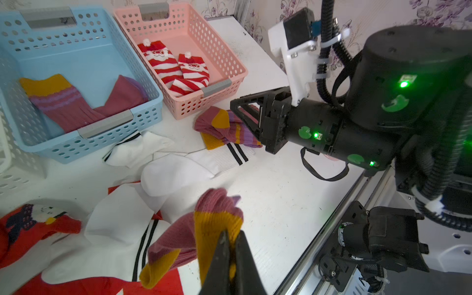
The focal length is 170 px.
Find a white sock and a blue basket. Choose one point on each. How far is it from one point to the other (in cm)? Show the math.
White sock: at (138, 145), depth ≈ 32.1 cm
Blue basket: at (87, 51), depth ≈ 41.5 cm
Difference in the image plane ≈ 28.7 cm
Depth difference = 41.5 - 32.1 = 9.4 cm
Total distance = sqrt(difference in the image plane^2 + depth difference^2) = sqrt(28.7^2 + 9.4^2) = 30.2 cm
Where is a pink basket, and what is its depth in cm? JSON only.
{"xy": [185, 33], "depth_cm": 54.0}
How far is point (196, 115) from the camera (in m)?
0.42
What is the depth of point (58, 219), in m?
0.24
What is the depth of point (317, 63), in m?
0.18
